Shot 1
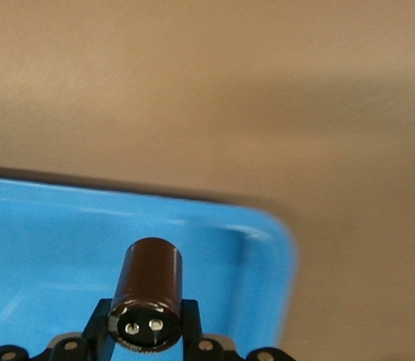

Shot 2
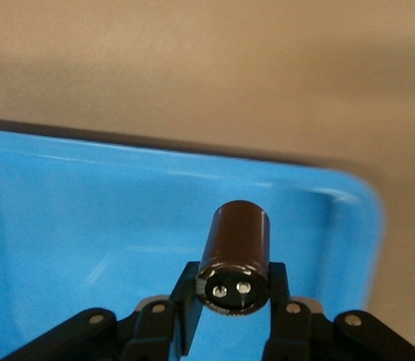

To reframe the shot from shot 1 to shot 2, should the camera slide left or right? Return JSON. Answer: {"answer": "left"}
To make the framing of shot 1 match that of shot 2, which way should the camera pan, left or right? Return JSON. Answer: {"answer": "left"}
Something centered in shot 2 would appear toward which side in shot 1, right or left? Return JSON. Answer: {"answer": "left"}
